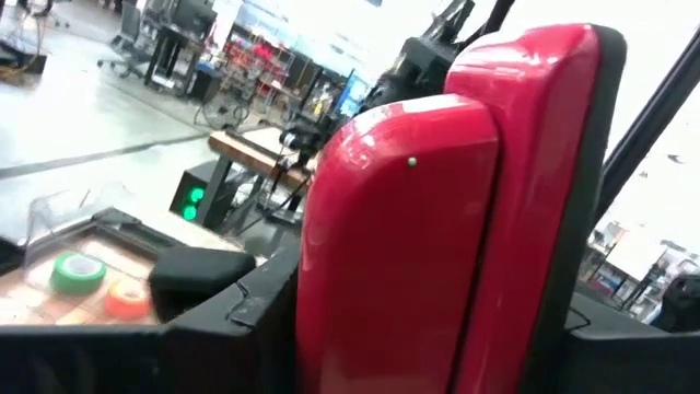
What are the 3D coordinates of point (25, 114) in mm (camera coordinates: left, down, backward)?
(2640, -698, -2831)

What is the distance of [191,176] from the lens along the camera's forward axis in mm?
2025

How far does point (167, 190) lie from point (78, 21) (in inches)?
140.46

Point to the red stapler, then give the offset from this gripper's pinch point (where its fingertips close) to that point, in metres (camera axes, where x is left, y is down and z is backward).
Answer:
(438,220), offset (-0.004, -0.016, 0.050)

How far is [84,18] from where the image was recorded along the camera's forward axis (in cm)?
468.0

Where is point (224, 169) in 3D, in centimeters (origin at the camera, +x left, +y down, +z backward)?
(68.5, -17.0, -189.8)

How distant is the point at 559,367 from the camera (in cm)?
6.2

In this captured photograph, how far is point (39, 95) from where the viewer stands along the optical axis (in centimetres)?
327.4

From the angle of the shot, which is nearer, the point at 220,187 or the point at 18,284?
the point at 18,284

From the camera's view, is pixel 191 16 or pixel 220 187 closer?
pixel 220 187

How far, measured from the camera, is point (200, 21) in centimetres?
473.8

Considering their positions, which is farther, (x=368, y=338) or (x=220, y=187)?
(x=220, y=187)

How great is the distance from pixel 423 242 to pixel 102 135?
390.9 centimetres

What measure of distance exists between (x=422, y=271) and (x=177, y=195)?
226.0 cm

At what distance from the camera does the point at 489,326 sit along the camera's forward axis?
61 mm

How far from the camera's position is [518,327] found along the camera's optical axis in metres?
0.061

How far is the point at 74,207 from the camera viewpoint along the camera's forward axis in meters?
0.561

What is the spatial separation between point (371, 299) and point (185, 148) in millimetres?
4301
